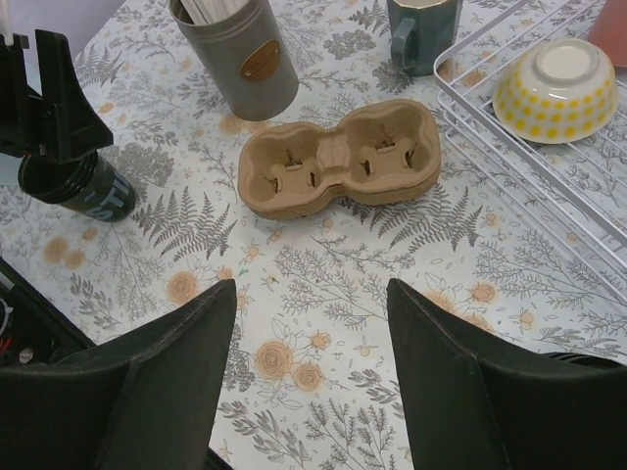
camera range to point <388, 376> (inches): 15
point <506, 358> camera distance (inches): 3
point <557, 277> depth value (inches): 15
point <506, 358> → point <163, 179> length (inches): 21
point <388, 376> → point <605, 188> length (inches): 12
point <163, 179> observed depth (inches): 21
